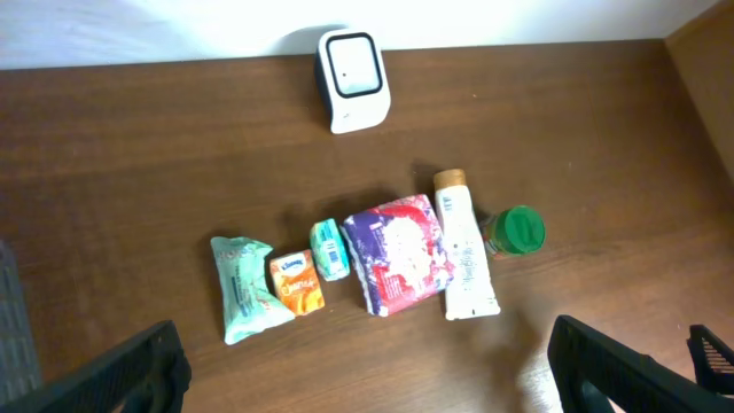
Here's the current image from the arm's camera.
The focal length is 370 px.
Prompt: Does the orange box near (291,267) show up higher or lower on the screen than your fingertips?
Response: higher

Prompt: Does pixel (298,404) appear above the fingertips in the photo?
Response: no

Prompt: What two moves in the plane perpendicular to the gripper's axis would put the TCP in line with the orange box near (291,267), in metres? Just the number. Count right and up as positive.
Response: -0.097, -0.204

